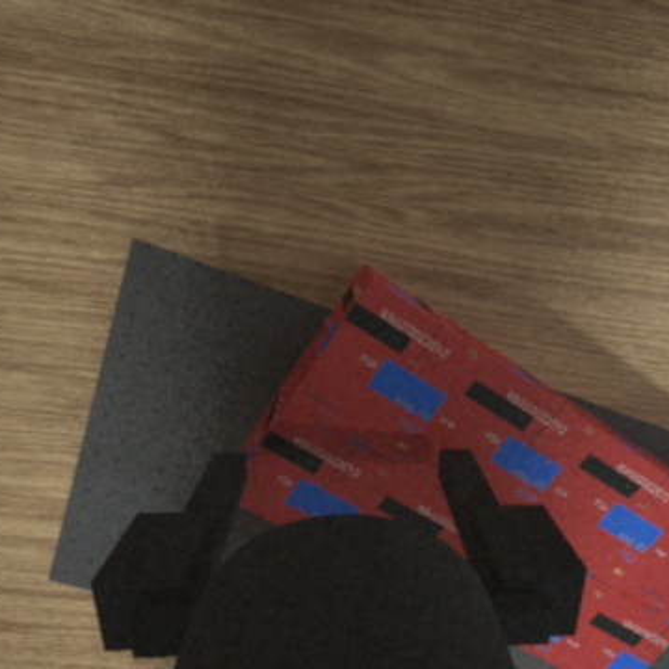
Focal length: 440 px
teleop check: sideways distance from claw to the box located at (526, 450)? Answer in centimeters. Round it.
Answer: Right 8 cm.
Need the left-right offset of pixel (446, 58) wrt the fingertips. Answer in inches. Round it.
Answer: Right 2 in.
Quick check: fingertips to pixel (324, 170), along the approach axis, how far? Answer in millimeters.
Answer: 55 mm.
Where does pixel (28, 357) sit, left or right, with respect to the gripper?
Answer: Left.
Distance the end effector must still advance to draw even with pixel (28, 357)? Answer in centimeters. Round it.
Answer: 5 cm.
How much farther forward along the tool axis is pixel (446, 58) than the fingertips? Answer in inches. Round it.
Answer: 2 in.
